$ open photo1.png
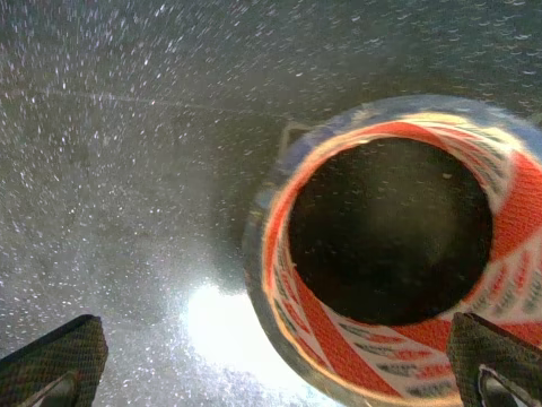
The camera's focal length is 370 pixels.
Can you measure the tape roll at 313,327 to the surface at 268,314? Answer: 0.022m.
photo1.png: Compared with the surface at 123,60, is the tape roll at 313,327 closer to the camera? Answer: Yes.
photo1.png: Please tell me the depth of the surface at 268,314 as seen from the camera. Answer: 0.107m.
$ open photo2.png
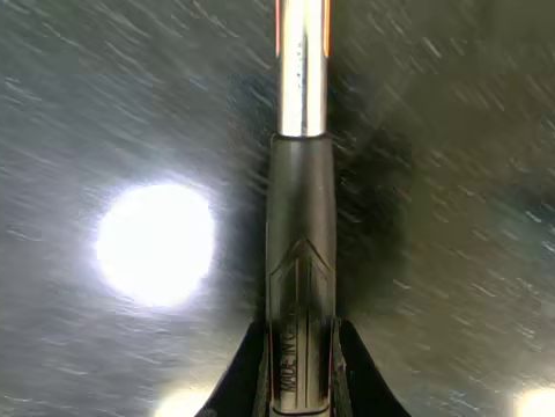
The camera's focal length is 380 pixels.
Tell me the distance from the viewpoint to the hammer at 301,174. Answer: 0.072m.
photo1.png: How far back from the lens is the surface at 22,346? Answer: 0.181m.
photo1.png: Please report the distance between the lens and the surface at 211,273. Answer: 0.158m.
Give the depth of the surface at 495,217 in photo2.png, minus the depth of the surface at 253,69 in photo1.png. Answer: -0.069m.
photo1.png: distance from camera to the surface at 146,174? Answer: 0.161m.
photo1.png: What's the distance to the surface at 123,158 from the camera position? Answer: 0.162m.
